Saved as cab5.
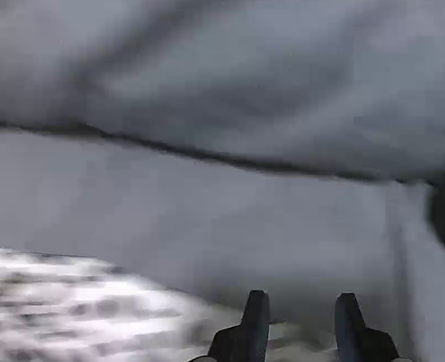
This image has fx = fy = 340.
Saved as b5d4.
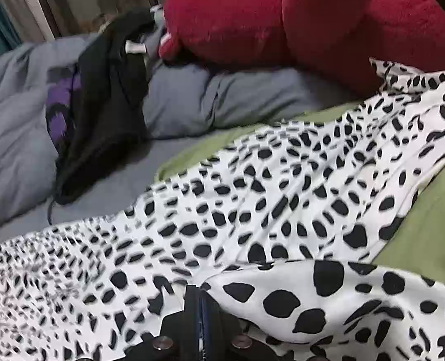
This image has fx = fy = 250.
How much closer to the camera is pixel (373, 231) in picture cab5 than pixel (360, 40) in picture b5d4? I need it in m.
0.085
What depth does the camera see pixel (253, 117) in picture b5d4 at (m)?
0.373
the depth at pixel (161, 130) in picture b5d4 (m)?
0.408
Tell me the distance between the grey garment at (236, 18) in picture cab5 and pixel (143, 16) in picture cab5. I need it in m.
0.042
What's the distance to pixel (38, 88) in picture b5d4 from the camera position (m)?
0.473
